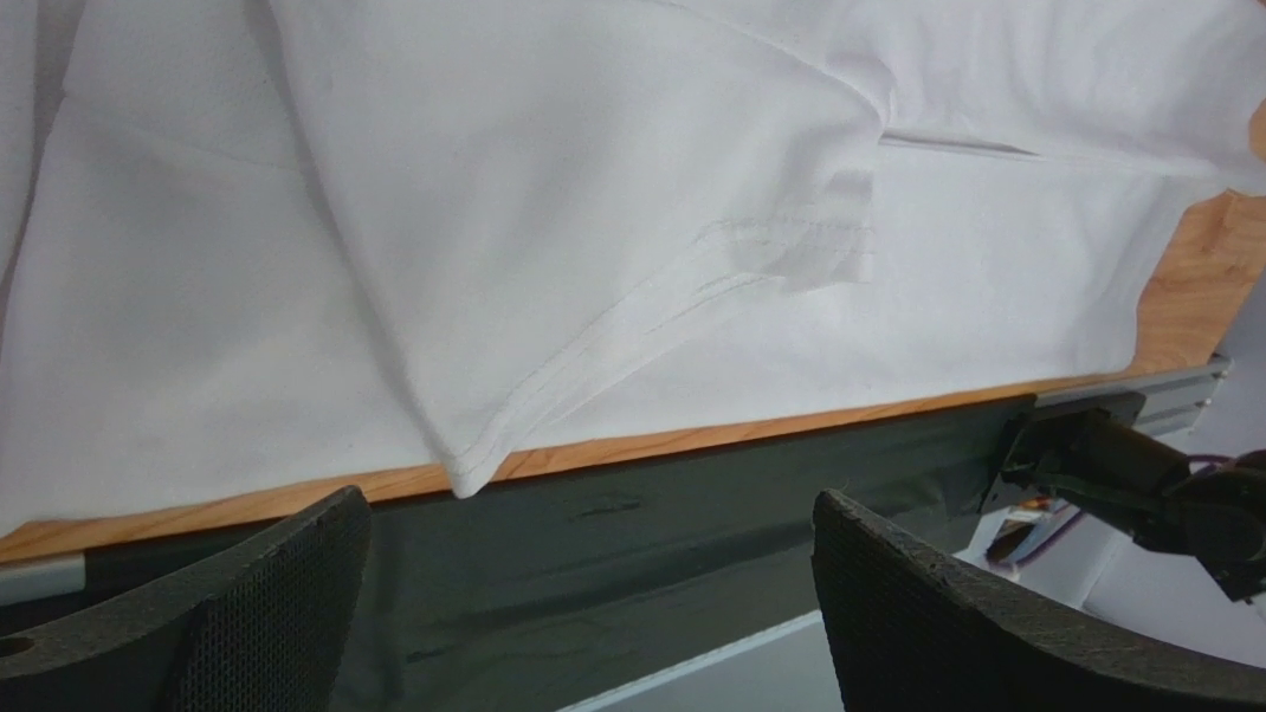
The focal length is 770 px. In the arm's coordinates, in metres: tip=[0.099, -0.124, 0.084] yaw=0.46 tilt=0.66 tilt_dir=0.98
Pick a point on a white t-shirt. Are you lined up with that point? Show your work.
White t-shirt: pixel (411, 232)
Going straight down, the gripper lands at: (422, 331)
Offset right in the picture ~ 0.000 m
Offset up in the picture ~ 0.028 m
Picture right, in the arm's axes = (cos(yaw), sin(yaw)) = (cos(0.46), sin(0.46)) = (0.896, 0.444)
Picture up, in the arm's axes = (-sin(yaw), cos(yaw)) = (-0.444, 0.896)
Move = offset right * picture right + offset up * picture up = 0.000 * (0.896, 0.444) + 0.028 * (-0.444, 0.896) = (-0.012, 0.025) m
New position = tip + move = (0.099, -0.124) + (-0.012, 0.025) = (0.087, -0.099) m
Distance to move = sqrt((-0.012)**2 + 0.025**2) = 0.028 m
Lined up (within 0.02 m)? 0.028 >= 0.02, so no
